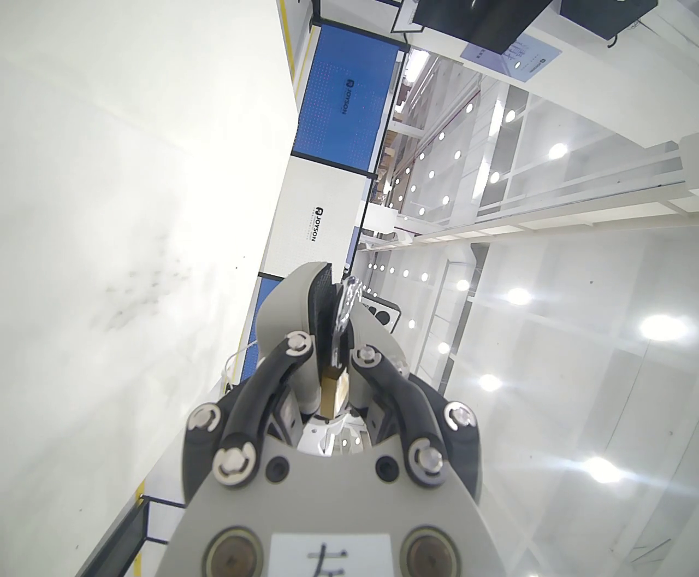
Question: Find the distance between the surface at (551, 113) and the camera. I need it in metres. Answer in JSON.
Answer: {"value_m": 5.563}

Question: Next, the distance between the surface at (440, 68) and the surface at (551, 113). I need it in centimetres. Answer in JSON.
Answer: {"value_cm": 454.8}

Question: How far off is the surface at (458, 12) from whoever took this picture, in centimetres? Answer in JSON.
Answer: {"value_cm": 176.5}

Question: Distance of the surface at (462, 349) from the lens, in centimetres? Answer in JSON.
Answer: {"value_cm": 734.0}

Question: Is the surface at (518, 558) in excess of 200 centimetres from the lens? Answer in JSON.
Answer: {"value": true}

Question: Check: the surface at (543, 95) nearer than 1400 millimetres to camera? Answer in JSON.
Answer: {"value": false}

